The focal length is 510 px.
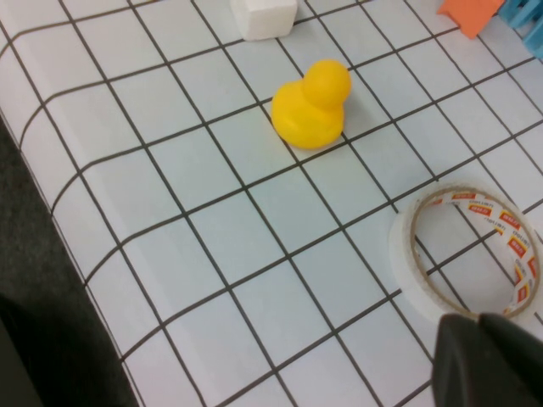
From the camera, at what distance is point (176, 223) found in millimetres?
286

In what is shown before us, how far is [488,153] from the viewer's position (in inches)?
14.51

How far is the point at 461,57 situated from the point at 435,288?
208 millimetres

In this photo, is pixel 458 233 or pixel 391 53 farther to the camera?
pixel 391 53

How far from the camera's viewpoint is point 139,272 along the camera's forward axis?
0.27m

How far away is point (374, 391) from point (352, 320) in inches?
1.50

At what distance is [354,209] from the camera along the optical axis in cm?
32.0

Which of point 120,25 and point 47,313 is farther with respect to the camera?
point 47,313

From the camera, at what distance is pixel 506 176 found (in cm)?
36.4

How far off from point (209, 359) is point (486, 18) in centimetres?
33.2

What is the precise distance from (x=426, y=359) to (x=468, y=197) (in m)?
0.11

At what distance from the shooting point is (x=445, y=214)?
0.33 meters

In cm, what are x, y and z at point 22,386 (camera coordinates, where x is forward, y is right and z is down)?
(89.5, -41.9, 30.7)

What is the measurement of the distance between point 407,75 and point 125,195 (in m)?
0.23

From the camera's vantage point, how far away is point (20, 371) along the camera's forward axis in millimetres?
927

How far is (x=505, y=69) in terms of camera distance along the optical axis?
0.41 metres

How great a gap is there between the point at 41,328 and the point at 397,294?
0.93 metres

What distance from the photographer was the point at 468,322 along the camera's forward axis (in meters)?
0.11

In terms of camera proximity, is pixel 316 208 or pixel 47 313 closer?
pixel 316 208

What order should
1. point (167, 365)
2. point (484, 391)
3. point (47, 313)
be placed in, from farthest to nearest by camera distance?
1. point (47, 313)
2. point (167, 365)
3. point (484, 391)

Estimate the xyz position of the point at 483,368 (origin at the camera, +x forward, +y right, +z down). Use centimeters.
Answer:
(8.8, 3.7, 2.7)

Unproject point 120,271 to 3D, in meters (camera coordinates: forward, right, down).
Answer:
(0.270, -0.076, 0.033)

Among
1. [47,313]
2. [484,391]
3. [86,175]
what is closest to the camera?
[484,391]
